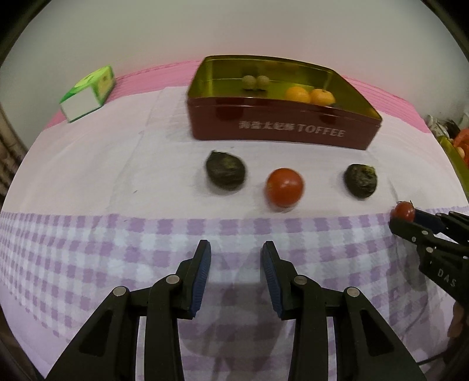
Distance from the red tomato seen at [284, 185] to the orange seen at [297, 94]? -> 150 mm
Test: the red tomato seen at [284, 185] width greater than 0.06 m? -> No
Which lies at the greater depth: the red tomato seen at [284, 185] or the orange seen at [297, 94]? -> The orange
